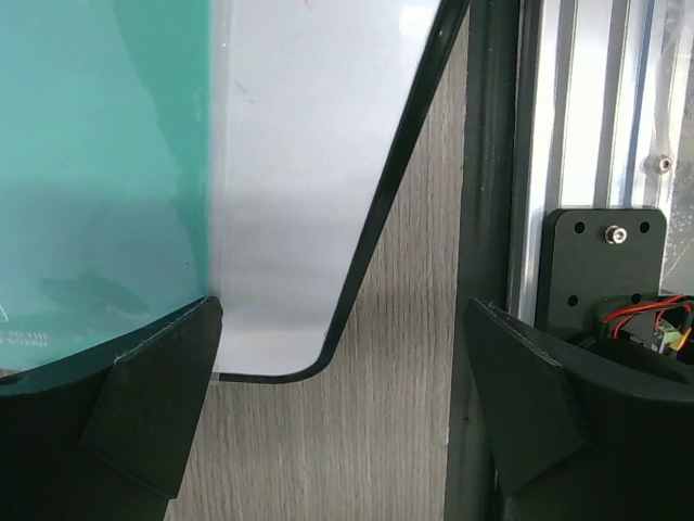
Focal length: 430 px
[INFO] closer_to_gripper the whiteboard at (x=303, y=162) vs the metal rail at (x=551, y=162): The whiteboard
